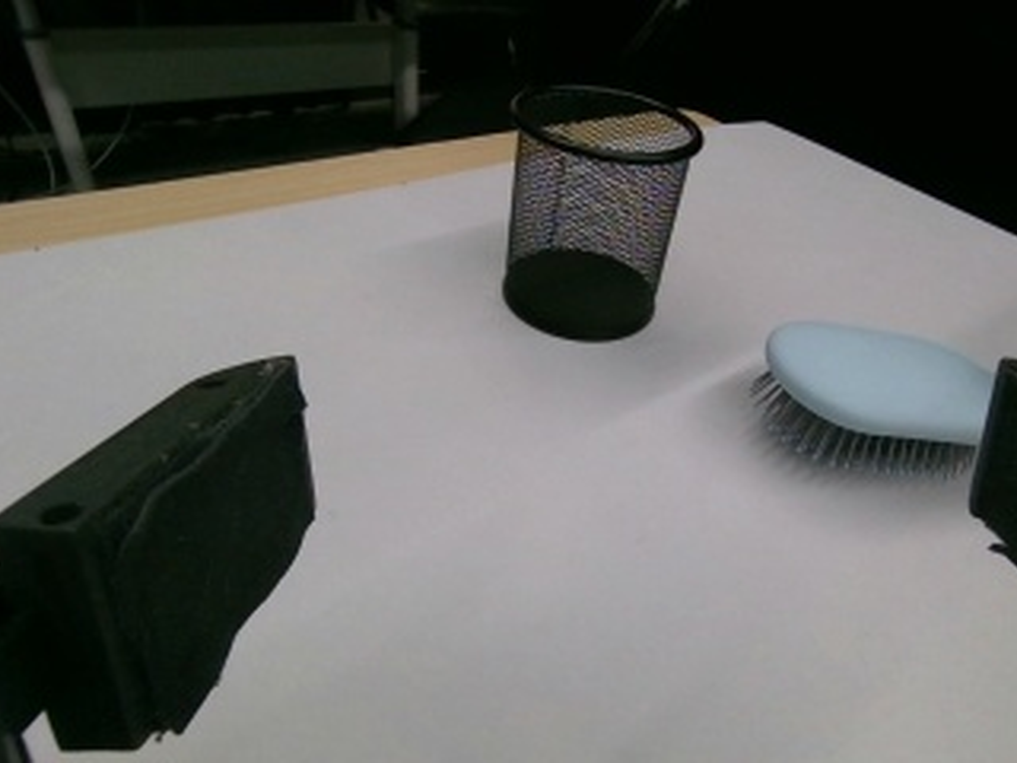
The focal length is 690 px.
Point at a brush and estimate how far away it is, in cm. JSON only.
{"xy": [872, 395], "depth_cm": 27.9}
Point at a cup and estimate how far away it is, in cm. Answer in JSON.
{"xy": [605, 294], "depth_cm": 33.3}
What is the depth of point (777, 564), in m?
0.26
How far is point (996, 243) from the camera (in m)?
0.53
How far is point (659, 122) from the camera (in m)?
0.34
